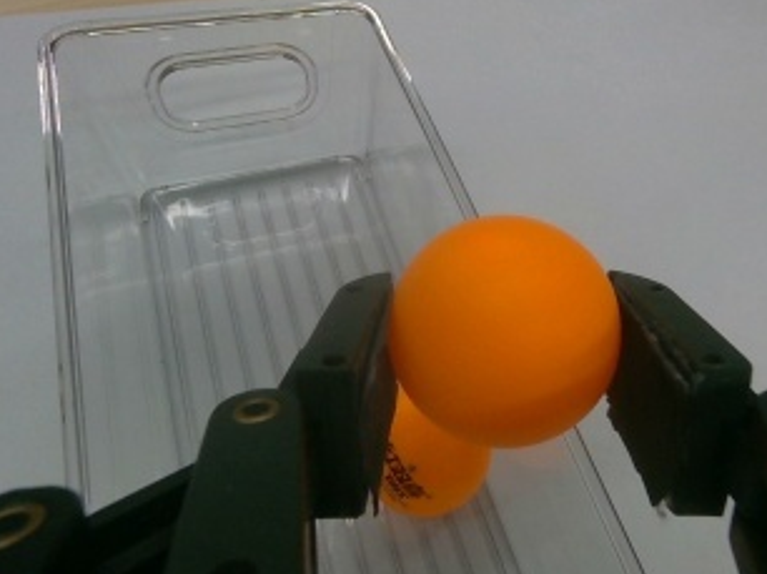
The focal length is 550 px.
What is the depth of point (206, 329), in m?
0.195
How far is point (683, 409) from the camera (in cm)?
6.9
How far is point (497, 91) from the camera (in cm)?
27.6
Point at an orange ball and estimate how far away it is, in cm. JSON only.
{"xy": [505, 329], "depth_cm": 6.9}
